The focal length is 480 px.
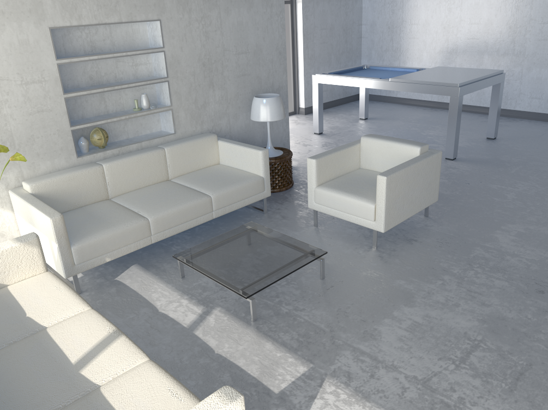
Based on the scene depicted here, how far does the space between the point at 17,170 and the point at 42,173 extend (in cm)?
18

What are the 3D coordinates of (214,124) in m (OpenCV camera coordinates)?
(-0.59, -0.79, 4.74)

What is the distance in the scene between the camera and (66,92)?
12.4ft

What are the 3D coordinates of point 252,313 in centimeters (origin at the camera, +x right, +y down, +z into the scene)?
(-13, 65, 287)

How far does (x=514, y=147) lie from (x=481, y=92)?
1911 millimetres

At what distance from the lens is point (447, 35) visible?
7492 millimetres

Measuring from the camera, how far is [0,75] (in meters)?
3.34

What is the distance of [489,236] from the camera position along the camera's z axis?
3755 mm

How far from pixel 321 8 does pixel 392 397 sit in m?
6.76

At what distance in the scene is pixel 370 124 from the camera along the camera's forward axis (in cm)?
719

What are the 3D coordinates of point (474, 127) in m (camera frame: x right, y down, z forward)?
(2.79, -1.08, 6.75)

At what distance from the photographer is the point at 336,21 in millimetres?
8020

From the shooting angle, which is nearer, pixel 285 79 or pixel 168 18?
pixel 168 18

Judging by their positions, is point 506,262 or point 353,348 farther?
point 506,262

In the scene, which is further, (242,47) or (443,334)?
(242,47)

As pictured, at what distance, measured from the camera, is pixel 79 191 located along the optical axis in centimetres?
370

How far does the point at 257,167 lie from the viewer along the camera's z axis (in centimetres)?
422

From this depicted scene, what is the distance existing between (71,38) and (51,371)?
277 cm

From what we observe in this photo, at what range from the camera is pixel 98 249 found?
326cm

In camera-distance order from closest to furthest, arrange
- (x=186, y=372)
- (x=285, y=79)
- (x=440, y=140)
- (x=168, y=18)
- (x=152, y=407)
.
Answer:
(x=152, y=407) → (x=186, y=372) → (x=168, y=18) → (x=285, y=79) → (x=440, y=140)

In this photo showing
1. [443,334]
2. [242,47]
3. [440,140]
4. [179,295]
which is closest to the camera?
[443,334]

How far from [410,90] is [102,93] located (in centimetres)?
339

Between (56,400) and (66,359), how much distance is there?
0.77ft
